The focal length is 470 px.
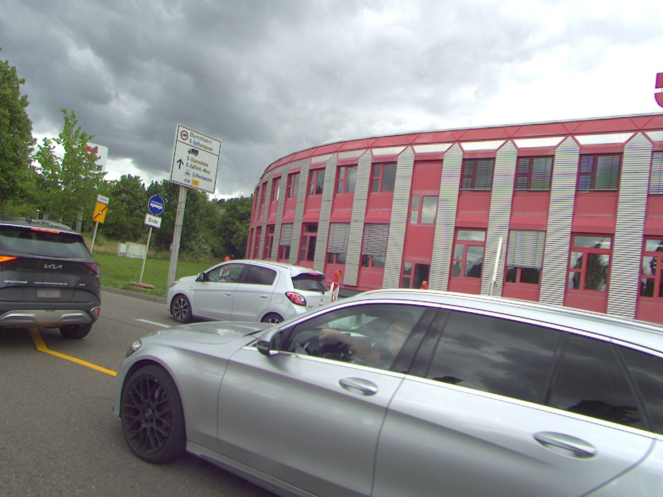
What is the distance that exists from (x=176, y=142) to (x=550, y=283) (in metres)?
13.9

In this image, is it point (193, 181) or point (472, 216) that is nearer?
point (193, 181)

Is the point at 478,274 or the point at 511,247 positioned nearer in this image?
the point at 511,247

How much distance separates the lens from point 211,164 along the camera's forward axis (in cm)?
1557

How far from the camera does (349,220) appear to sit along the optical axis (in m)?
23.0

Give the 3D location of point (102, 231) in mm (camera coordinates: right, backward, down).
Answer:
(-28482, -57767, -2017)

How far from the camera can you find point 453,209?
66.0ft

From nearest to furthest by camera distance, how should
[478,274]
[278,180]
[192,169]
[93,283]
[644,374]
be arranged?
[644,374], [93,283], [192,169], [478,274], [278,180]

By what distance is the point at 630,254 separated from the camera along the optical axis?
16619 mm

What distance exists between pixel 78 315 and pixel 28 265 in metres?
0.87

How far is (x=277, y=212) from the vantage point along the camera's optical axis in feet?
92.2

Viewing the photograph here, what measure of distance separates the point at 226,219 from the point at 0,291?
61190mm

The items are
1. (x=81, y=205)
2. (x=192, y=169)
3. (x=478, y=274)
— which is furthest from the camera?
(x=478, y=274)

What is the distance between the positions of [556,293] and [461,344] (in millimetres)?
16827

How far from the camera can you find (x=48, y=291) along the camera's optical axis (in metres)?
5.71

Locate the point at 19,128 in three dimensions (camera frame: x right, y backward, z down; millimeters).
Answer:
(-19245, -28596, -7148)

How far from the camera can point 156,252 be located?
56.9 meters

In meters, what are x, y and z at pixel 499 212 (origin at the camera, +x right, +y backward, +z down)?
(6.59, -19.09, -1.36)

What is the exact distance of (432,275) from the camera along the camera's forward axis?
2017 centimetres

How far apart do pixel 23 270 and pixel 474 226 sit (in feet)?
55.8

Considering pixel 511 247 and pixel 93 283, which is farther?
pixel 511 247

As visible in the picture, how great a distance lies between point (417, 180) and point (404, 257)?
11.0ft

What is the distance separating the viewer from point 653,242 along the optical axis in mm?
16940
